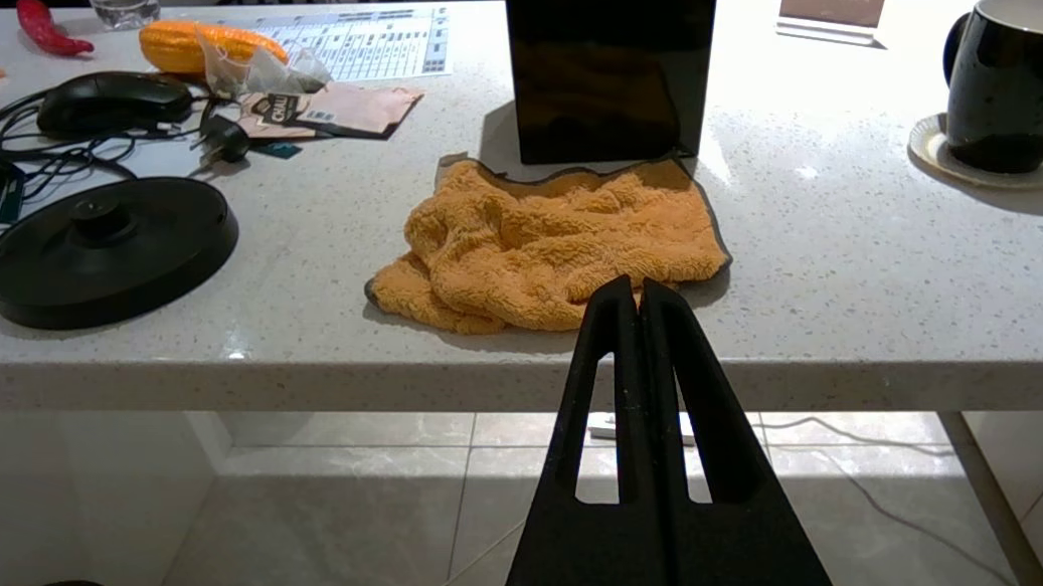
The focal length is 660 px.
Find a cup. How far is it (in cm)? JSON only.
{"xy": [1037, 46], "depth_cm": 39.8}
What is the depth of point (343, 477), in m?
1.46
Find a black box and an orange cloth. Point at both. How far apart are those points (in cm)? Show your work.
Black box: pixel (607, 21), depth ≈ 42.1 cm
Orange cloth: pixel (519, 244), depth ≈ 37.1 cm
Offset across the image ≈ 15.8 cm
Depth offset = 42.1 - 37.1 = 5.0 cm
Straight-line distance = √(offset across the image² + depth offset²) = √(15.8² + 5.0²) = 16.6 cm
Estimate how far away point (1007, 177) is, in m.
0.46
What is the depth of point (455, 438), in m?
1.53
